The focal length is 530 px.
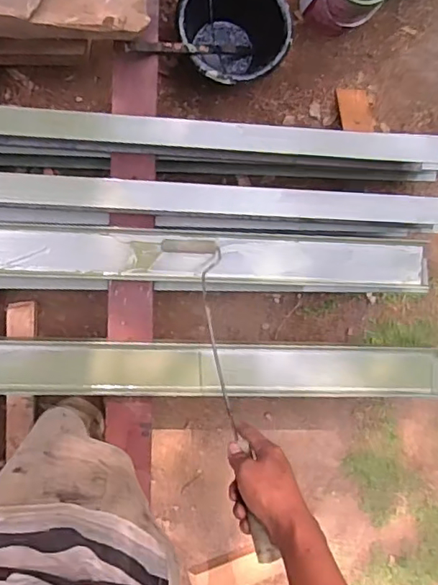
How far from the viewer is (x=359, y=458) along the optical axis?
1.385 m

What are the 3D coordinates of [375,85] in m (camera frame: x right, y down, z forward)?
(0.400, -0.530, 1.347)

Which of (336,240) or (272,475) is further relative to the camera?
(336,240)

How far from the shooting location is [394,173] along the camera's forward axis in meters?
1.244

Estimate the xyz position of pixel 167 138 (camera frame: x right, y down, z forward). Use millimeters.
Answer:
(-98, -295, 998)

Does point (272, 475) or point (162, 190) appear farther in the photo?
point (162, 190)

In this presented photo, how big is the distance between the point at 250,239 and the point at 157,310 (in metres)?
0.350

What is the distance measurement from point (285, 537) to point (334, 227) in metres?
0.668

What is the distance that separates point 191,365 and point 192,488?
0.428 m

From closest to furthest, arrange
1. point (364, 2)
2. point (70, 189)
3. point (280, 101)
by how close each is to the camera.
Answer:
point (70, 189) → point (364, 2) → point (280, 101)

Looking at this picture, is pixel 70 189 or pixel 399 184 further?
pixel 399 184

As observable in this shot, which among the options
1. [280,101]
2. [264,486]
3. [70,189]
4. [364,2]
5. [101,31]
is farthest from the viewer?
[280,101]

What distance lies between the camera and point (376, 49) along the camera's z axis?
134.0 centimetres

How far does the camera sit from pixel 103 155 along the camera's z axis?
1.030 m

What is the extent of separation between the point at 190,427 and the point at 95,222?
1.856 ft

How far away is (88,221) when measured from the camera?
1.032 m

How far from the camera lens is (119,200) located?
103.4cm

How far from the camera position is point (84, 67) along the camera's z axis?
1.204m

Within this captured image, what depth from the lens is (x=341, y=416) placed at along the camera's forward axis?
1373 millimetres

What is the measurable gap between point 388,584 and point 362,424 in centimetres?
40.7

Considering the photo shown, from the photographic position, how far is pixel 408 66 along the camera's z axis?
1358 mm

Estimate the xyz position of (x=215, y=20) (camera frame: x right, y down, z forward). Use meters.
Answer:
(-0.009, -0.669, 1.264)

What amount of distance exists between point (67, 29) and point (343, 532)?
1305 mm
